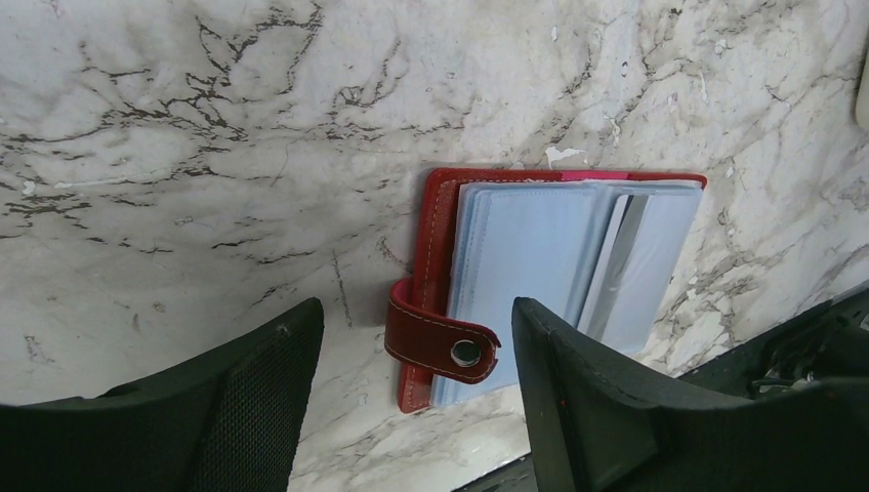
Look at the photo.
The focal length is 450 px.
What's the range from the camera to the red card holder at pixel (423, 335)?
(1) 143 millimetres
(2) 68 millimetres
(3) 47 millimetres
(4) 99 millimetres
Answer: 1
